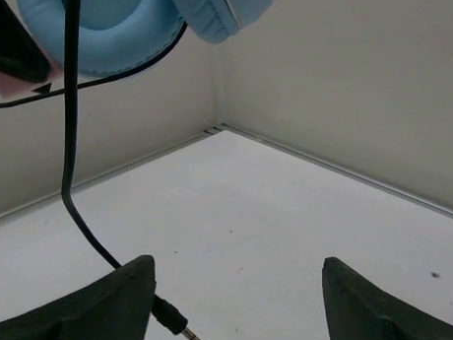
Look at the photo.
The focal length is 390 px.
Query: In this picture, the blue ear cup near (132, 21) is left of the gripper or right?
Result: left
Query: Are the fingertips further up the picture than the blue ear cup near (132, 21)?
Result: no
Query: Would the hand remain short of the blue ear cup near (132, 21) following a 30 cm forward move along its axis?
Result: no
